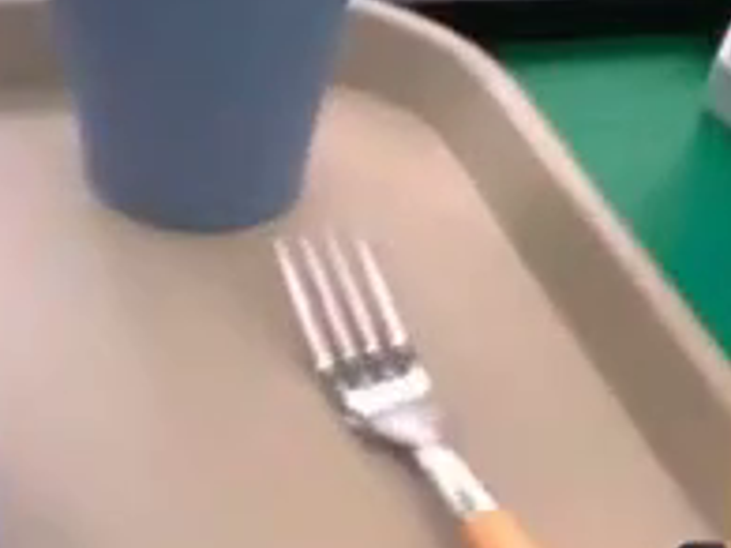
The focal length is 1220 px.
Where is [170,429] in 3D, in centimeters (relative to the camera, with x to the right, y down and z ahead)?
(-4.3, 3.6, 29.8)

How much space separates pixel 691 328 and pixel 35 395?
0.16 m

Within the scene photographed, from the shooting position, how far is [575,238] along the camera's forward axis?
34.4cm

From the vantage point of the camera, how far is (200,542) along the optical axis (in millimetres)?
273

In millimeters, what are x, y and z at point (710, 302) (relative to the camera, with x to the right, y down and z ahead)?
(104, 8, 363)

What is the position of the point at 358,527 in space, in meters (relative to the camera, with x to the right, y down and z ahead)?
(-0.001, 0.057, 0.279)

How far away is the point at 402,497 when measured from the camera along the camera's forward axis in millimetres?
287

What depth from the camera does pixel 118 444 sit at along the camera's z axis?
0.960 feet

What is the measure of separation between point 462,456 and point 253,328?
0.213 feet

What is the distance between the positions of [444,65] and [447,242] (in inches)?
2.68

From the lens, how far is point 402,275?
13.78 inches

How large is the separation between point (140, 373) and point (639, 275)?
0.416 feet

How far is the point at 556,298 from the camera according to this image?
34.5 cm

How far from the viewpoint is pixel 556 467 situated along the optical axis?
0.30 m

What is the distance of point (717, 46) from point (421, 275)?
0.713 feet

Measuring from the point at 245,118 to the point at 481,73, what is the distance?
9.9 cm

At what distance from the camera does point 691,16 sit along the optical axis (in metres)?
0.50

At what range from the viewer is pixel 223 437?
297 millimetres
